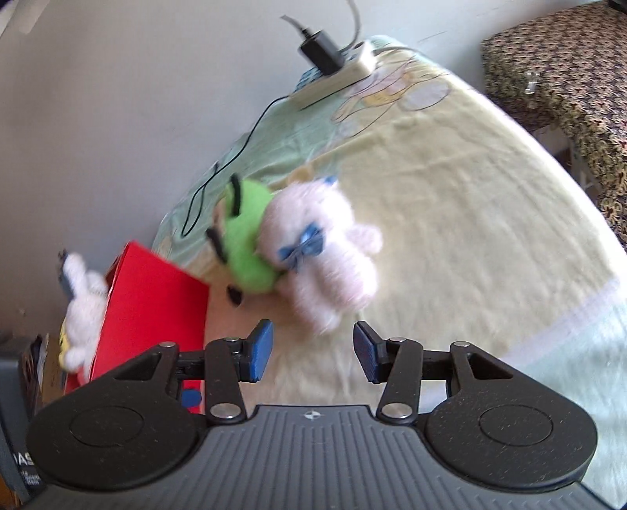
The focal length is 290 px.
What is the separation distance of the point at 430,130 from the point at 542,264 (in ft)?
0.58

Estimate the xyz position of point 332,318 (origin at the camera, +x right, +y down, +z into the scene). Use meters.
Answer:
(0.013, 0.047, 0.209)

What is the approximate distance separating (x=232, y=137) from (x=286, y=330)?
21.60 inches

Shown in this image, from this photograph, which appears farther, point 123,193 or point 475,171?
point 123,193

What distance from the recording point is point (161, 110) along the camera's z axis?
55.4cm

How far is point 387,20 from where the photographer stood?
0.46 metres

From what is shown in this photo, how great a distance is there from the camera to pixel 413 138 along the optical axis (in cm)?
26.5

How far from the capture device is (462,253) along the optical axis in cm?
18.2

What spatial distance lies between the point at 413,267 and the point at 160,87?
0.64 m

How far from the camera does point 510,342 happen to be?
13.4 centimetres

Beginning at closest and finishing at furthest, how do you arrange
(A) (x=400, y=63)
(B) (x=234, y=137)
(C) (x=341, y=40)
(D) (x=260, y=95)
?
(A) (x=400, y=63), (C) (x=341, y=40), (D) (x=260, y=95), (B) (x=234, y=137)

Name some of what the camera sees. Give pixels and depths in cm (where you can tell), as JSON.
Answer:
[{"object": "yellow plush", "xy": [64, 345]}, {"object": "plugged adapter", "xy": [321, 50], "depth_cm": 36.0}, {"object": "pink plush", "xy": [325, 255], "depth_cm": 20.5}, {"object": "white plush", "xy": [82, 301], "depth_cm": 23.3}]

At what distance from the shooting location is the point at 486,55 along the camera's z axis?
17.01 inches

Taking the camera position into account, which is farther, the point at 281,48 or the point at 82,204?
the point at 82,204

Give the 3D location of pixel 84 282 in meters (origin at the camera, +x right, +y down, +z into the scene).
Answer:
(-0.257, 0.032, 0.252)

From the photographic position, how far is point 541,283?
0.14m

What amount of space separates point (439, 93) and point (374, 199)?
156mm

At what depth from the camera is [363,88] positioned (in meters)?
0.38
